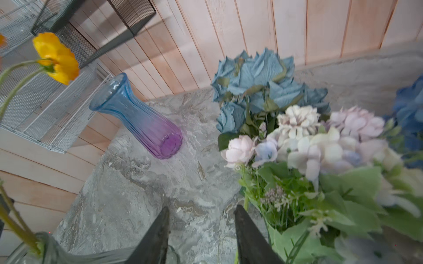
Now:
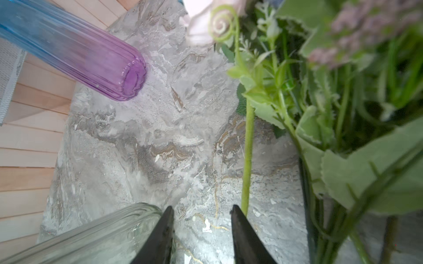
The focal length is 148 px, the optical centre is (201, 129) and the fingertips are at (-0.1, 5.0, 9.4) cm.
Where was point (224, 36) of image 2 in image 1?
[239, 171]
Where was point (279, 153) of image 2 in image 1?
[262, 227]
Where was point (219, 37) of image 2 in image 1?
[237, 171]
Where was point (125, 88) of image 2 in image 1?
[163, 149]
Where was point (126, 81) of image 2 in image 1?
[164, 145]
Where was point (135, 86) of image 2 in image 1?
[171, 151]
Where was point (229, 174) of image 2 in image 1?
[229, 234]
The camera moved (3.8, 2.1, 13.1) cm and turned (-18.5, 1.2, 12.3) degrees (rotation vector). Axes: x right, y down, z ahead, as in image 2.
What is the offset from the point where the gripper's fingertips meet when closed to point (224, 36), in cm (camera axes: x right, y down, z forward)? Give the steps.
In image 1: (239, 171)
Lens distortion: small, but non-square pixels can throw off triangulation
Depth by eye ~ 7.5 cm
Right of the camera ~ 1.2 cm
Down from the camera ~ -4.5 cm
Offset = (right, down, depth) - fingertips = (1.2, -4.5, 7.5) - (-0.1, 5.0, 9.4) = (1.3, -9.5, -1.9) cm
Between the fingers? no
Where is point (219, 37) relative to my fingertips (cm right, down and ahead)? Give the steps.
In image 1: (237, 171)
Lens distortion: small, but non-square pixels can throw off triangulation
Depth by eye ~ 7.6 cm
Right of the camera ~ 0.9 cm
Down from the camera ~ -4.4 cm
Offset = (right, down, depth) - fingertips = (0.9, -4.4, 7.6) - (-0.1, 5.0, 9.4) = (1.0, -9.4, -1.8) cm
Between the fingers? no
